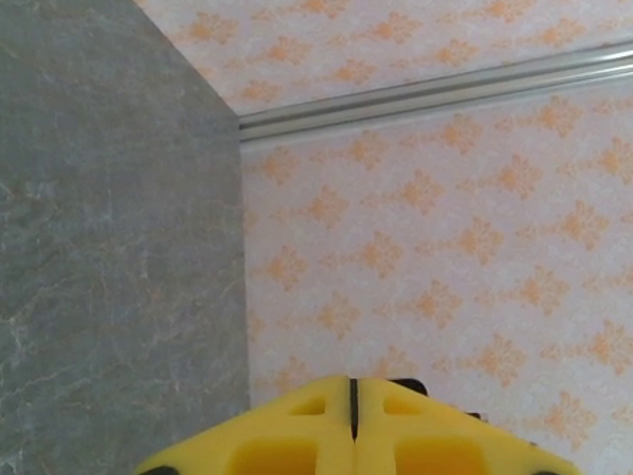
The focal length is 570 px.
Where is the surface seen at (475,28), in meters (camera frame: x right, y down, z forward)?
(0.180, -0.237, 0.616)

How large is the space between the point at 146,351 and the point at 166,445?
77 millimetres

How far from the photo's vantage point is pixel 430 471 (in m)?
0.073

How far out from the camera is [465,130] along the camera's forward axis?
2.351 ft

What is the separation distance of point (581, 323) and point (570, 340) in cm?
2.4

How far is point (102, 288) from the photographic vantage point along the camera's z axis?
0.412 metres

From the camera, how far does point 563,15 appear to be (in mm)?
601

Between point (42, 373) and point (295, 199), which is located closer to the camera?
point (42, 373)

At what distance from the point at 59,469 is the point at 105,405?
0.055 meters

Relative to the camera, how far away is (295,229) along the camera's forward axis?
2.457ft

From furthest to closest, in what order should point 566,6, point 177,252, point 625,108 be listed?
point 625,108
point 566,6
point 177,252

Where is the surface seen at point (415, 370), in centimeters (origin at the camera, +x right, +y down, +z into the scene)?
(11.6, 15.5, 67.0)

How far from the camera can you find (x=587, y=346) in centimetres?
62.8

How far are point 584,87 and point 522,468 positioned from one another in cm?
73.2

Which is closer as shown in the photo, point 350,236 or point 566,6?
point 566,6

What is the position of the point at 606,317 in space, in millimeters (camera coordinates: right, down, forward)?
(329, 91, 630)

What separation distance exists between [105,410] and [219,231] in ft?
0.864

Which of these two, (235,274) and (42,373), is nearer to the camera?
(42,373)

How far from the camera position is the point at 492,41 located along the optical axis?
643 mm

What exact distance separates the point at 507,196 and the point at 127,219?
451mm

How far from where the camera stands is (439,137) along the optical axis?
0.724 m

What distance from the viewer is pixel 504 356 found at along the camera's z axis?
0.649m

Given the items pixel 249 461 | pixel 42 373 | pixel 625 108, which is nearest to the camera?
pixel 249 461
